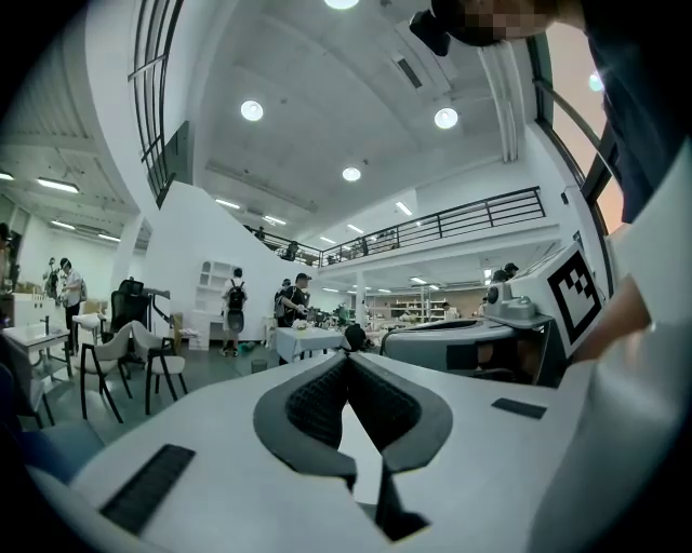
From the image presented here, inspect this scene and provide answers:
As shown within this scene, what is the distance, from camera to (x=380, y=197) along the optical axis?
7.050 meters

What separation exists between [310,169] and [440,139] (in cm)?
514.8

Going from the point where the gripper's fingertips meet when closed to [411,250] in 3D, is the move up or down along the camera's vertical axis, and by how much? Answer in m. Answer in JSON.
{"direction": "up", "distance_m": 0.893}

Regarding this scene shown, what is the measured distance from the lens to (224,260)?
377.2cm

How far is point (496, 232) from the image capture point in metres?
3.396

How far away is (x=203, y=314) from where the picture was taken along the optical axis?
2.959 m

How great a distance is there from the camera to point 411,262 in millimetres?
5071

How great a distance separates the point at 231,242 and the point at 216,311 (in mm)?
1917

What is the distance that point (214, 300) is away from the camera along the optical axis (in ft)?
11.372

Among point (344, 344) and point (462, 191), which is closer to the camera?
point (344, 344)

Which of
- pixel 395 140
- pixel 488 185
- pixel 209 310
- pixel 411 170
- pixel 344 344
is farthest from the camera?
pixel 411 170

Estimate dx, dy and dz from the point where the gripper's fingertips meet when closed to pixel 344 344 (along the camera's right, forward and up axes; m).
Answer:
(-0.055, 2.281, -0.989)

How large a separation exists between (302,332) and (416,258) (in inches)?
164.03

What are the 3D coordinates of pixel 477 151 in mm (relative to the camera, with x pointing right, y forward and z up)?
(4646, 4102, 4459)

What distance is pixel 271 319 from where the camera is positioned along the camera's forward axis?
174.07 inches

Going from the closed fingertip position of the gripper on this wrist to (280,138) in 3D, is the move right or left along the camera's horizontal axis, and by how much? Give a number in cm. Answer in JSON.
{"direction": "left", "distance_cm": 238.4}

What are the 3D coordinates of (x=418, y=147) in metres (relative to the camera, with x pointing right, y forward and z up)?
(2.617, 4.828, 4.721)

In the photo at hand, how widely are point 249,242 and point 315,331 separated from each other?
11.871 ft

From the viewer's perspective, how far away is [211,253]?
3533 mm

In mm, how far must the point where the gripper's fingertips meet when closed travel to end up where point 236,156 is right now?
8080

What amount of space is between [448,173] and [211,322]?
8.813 metres

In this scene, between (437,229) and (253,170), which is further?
(253,170)

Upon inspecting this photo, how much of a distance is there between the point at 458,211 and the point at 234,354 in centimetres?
760.7

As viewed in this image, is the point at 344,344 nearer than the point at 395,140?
Yes

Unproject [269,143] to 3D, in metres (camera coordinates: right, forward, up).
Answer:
(-2.825, 4.677, 4.847)

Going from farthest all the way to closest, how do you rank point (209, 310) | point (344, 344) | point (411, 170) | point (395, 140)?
point (411, 170), point (395, 140), point (209, 310), point (344, 344)

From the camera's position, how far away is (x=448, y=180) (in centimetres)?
517.5
